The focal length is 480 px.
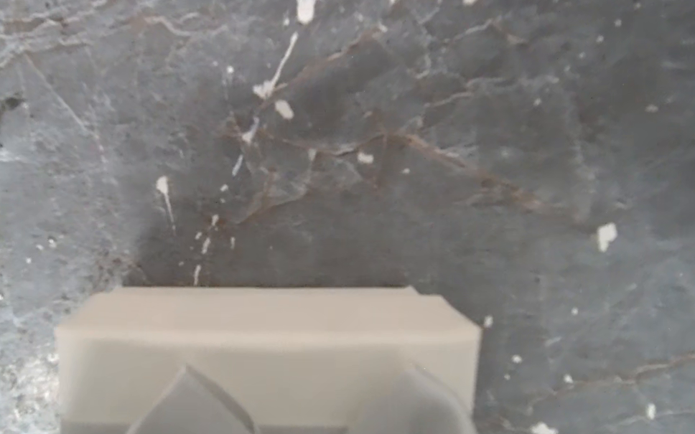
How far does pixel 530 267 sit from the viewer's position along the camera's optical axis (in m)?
0.125

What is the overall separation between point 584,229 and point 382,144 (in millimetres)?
52

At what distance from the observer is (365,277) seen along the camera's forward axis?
0.119m

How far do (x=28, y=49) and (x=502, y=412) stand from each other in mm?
140

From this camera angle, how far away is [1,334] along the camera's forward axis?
105mm

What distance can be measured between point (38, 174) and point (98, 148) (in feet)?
0.051

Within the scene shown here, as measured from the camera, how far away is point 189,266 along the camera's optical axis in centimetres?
11.1

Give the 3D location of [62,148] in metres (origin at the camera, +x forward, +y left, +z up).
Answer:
(0.102, 0.066, 0.015)

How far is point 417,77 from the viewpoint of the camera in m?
0.114

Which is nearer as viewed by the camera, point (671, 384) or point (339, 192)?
point (339, 192)

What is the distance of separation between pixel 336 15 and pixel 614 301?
0.093m

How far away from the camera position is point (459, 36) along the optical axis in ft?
0.376

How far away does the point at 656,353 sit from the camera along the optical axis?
13.4 cm

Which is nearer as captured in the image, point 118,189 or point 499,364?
point 118,189

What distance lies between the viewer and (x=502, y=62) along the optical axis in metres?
0.117

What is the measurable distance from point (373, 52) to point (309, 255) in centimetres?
4.6

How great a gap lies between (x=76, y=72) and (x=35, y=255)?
0.136ft

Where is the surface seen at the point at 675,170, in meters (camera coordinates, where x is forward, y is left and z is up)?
(0.128, -0.075, 0.010)

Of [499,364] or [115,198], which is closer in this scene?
[115,198]

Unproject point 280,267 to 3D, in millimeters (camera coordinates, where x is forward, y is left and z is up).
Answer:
(115, 17, -12)

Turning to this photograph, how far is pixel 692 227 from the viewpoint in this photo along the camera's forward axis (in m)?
0.131
